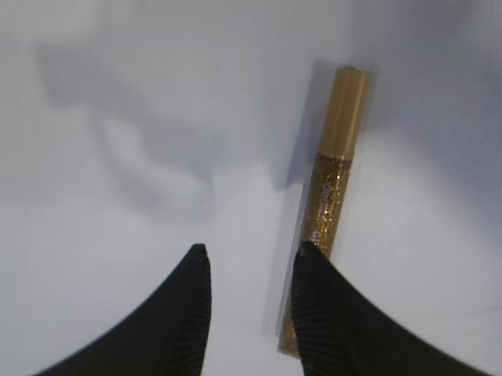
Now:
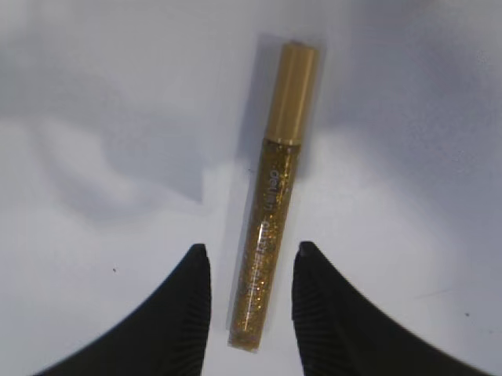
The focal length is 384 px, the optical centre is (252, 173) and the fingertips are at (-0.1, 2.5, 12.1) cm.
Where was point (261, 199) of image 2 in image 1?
[313, 210]
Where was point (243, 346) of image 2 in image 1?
[291, 353]
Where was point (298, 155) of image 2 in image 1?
[349, 169]
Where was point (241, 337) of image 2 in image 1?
[289, 343]
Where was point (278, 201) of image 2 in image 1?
[329, 213]
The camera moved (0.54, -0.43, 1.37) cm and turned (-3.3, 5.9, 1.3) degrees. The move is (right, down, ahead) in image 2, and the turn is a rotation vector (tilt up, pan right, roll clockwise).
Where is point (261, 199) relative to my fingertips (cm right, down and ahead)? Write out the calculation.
Match in image 1: (313, 210)
Lens distortion: small
Without the rotation = (313, 210) rotated by (3.3, -5.9, -1.3) degrees = (273, 187)
Disparity in x = 273 - 261 = 12 px
Pixels from centre = 273 - 252 = 21 px
Depth = (focal length * move right - pixels from centre * move ahead) / disparity = (384 * 0.54 - 21 * 1.37) / 12 = (207.36 - 28.77) / 12 = 178.59 / 12 = 14.9 cm
Right of the camera = (x - centre x) * depth / focal length = (261 - 252) * 14.9 / 384 = 0.3 cm
Down from the camera = (y - centre y) * depth / focal length = (199 - 173) * 14.9 / 384 = 1.0 cm
From the fingertips = (right, down, depth) - fingertips = (0.3, 1.0, 14.9) - (-0.1, 2.5, 12.1) = (0.4, -1.5, 2.8) cm
If I closed now, would that point be between the fingertips? no
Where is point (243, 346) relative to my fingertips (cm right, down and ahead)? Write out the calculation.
Match in image 1: (291, 353)
Lens distortion: small
Without the rotation = (291, 353) rotated by (3.3, -5.9, -1.3) degrees = (255, 325)
Disparity in y = 325 - 346 = -21 px
Pixels from centre = 325 - 173 = 152 px
Depth = (focal length * move down - pixels from centre * move ahead) / disparity = (384 * (-0.43) - 152 * 1.37) / (-21) = (-165.12 - 208.24) / (-21) = -373.36 / (-21) = 17.8 cm
Right of the camera = (x - centre x) * depth / focal length = (243 - 252) * 17.8 / 384 = -0.4 cm
Down from the camera = (y - centre y) * depth / focal length = (346 - 173) * 17.8 / 384 = 8.0 cm
From the fingertips = (right, down, depth) - fingertips = (-0.4, 8.0, 17.8) - (-0.1, 2.5, 12.1) = (-0.3, 5.5, 5.7) cm
If I closed now, would that point be between the fingertips? no
